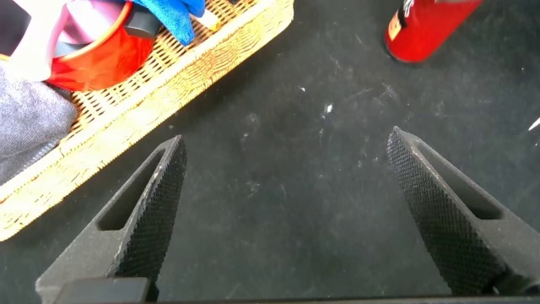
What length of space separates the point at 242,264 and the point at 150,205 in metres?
0.206

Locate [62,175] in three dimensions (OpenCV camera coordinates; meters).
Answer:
(-0.177, 0.021, 0.237)

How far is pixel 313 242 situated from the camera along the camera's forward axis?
0.884ft

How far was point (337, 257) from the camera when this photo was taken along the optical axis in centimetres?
26.7

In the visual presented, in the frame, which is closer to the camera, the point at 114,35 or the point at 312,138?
the point at 114,35

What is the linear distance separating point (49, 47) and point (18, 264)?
20.6 cm

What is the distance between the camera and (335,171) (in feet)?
0.932

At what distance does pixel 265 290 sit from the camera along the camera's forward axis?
0.259 meters

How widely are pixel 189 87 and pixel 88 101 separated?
0.350ft

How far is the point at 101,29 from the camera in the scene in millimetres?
255

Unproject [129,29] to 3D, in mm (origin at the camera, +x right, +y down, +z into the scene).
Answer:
(-114, -102, 229)

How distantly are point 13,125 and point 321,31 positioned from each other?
316 mm

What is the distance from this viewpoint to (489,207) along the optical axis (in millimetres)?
78

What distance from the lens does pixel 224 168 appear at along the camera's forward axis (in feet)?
0.917

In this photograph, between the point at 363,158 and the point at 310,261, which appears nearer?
the point at 310,261

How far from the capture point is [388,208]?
279 millimetres

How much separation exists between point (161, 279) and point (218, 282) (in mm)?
54

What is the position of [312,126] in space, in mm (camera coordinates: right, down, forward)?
(52, -26, 293)

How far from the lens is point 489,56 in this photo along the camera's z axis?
0.319 metres

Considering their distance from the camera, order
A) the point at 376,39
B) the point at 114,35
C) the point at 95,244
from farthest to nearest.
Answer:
the point at 376,39 > the point at 114,35 > the point at 95,244

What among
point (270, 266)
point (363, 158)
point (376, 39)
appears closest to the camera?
point (270, 266)

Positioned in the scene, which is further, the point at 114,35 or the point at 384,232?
the point at 384,232

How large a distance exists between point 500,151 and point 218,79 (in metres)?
0.319
